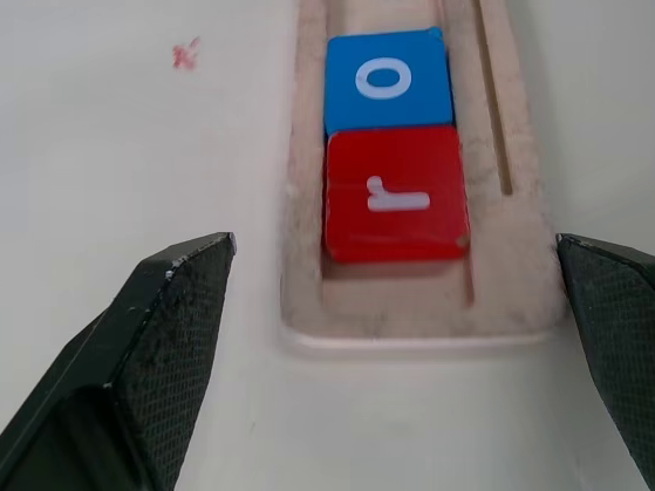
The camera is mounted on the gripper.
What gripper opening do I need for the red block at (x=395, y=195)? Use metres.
0.030
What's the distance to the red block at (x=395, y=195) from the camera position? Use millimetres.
103
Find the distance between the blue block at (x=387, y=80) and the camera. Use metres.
0.117
